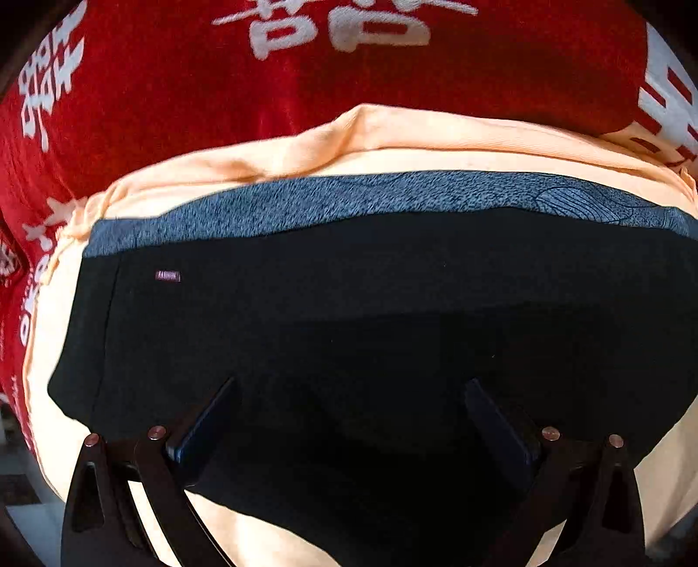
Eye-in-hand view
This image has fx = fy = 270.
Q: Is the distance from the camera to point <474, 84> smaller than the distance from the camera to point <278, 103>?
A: yes
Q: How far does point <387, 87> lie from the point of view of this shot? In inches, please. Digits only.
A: 5.6
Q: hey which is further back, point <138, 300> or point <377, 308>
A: point <138, 300>
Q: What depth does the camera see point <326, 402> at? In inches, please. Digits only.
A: 5.0
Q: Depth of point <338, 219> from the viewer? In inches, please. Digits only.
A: 6.2
